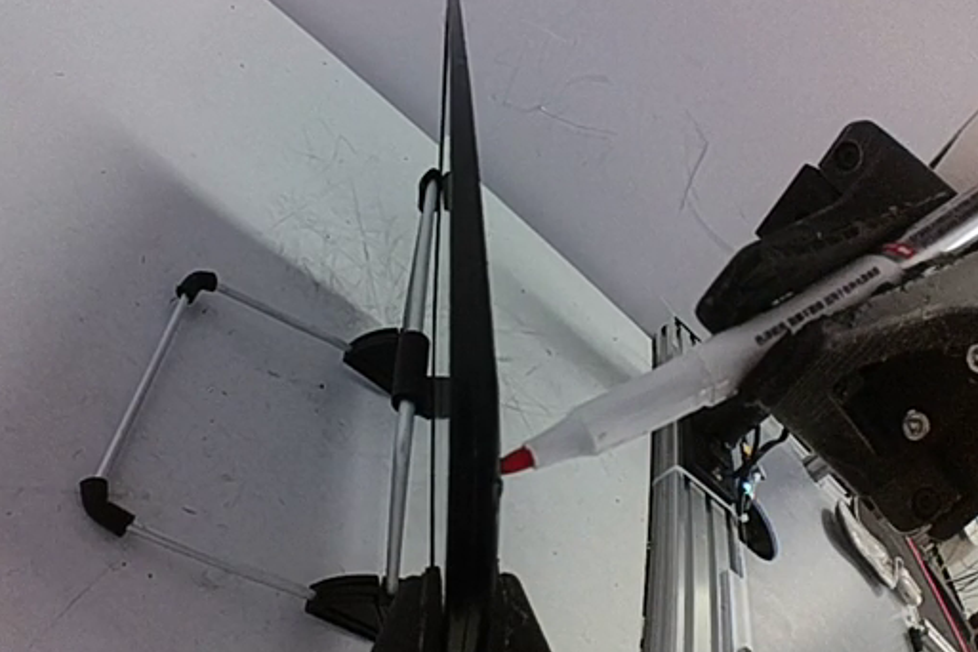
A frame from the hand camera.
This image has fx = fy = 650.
Prompt: To get the whiteboard seen at 468,260 onto the white marker seen at 683,384, is the required image direction down or up?
A. up
B. down
Response: B.

Prompt: Toward which side of the picture must the white marker seen at 683,384 be pushed to come into line with the gripper?
A. left
B. right
Response: A.

Prompt: For the whiteboard seen at 468,260 to end up at the white marker seen at 683,384, does it shift right or left?
A. left
B. right
Response: B.

